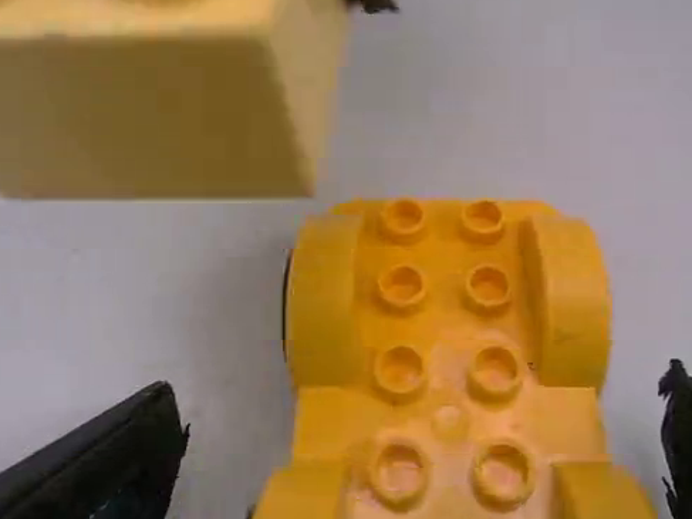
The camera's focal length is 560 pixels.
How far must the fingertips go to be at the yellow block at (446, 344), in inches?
Around 0.5 in, I'd say.
